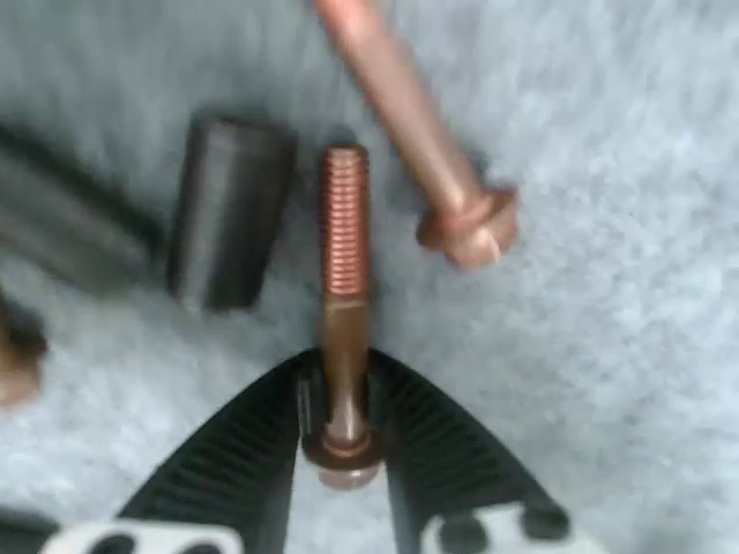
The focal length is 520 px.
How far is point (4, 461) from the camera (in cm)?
13.6
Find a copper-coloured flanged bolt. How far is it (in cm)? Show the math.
Position in the image: (348, 455)
Opposite edges: (327, 148), (344, 488)
Span in the image = √((344 − 327)² + (488 − 148)²) = 340 px
True span ≈ 7.1 cm
Distance from the camera = focal length × true span / span in the image = 520 × 7.1 / 340 = 10.9 cm
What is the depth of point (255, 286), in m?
0.101
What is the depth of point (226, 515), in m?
0.081
